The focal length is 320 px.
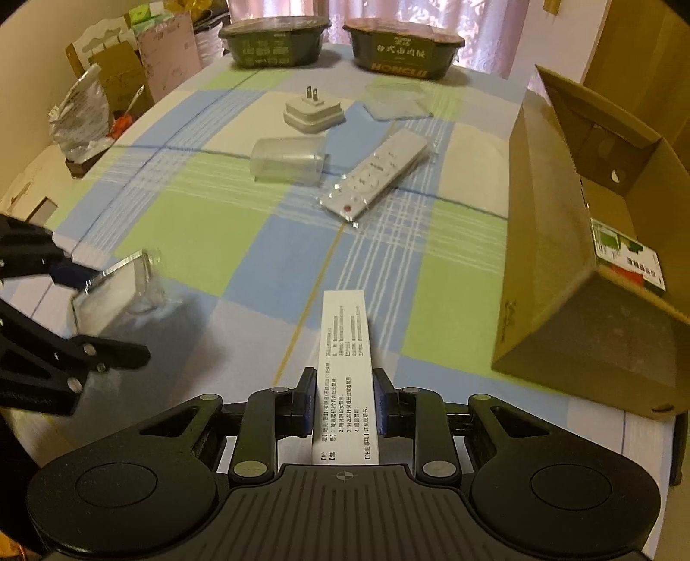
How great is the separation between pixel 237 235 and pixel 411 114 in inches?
11.39

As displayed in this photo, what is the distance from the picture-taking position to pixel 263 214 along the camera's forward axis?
29.0cm

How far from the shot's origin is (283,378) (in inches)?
8.45

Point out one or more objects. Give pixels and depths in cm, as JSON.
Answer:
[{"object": "long white carton", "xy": [347, 370], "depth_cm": 12.8}]

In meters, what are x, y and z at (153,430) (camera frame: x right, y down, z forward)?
(-0.047, 0.032, 0.065)

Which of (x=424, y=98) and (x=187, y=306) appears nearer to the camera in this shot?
(x=187, y=306)

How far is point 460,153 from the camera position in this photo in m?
0.344

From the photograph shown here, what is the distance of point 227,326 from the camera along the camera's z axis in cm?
23.3

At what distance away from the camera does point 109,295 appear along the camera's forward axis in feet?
0.518

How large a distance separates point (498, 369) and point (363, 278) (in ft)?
0.415

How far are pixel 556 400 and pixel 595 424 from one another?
4.9 cm

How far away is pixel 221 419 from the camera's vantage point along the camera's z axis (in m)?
0.083

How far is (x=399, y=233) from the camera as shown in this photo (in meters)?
0.280

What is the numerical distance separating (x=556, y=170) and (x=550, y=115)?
6.8 cm

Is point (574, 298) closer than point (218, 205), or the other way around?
point (574, 298)

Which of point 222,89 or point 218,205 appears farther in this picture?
point 222,89

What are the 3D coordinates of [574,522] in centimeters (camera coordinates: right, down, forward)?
(4.0, 3.8, 3.5)

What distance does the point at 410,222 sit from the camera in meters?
0.288
